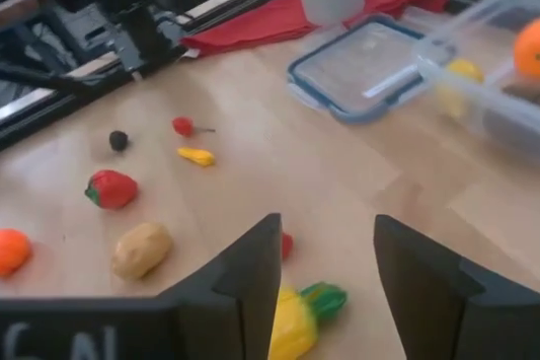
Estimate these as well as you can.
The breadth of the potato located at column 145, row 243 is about 1.5 inches.
